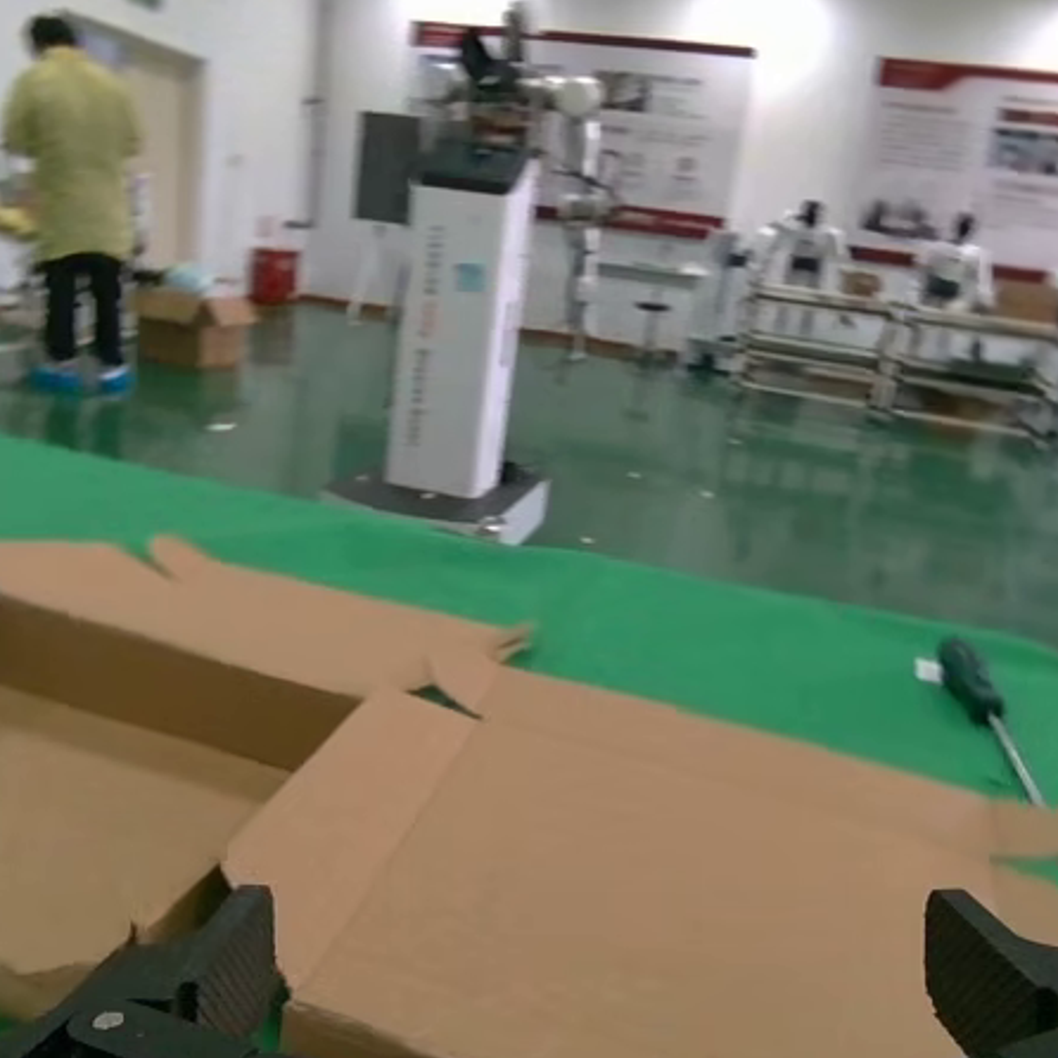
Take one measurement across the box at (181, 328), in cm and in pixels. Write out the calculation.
Real size: about 61.3 cm
Endpoints: (138, 328), (247, 328)
Apparent size = 247 - 138 = 109 px
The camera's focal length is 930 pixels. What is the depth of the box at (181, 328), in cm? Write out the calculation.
Distance from the camera = focal length * real size / apparent size = 930 * 61.3 / 109 = 523.0 cm
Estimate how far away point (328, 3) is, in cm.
675.6
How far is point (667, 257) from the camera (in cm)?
669.4
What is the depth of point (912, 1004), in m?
0.319
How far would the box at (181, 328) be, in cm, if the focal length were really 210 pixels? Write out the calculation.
Distance from the camera = focal length * real size / apparent size = 210 * 61.3 / 109 = 118.1 cm
